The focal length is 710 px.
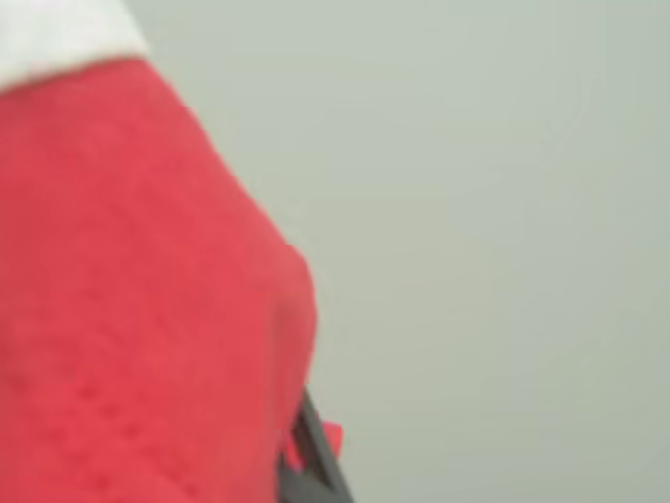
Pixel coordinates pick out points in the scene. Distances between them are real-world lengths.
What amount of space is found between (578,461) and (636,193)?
22.0 cm

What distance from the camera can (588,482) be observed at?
592 millimetres

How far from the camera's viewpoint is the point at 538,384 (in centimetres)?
58.8

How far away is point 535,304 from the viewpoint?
578mm

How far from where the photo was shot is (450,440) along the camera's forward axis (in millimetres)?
610

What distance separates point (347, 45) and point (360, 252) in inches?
6.42

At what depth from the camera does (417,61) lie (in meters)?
0.568

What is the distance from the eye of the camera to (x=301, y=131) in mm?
594

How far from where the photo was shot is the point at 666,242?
0.553 m

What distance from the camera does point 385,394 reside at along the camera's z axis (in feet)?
2.016

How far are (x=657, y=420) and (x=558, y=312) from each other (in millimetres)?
118

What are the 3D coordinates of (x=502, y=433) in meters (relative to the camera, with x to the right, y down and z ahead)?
(0.140, 0.154, 0.599)

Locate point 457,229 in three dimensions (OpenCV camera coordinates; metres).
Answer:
(0.095, -0.016, 0.581)

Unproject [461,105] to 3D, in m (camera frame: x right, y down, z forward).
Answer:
(0.094, -0.109, 0.566)

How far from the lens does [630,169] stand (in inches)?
21.66

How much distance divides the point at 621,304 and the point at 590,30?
0.202 metres

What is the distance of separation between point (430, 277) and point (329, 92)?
0.556 ft
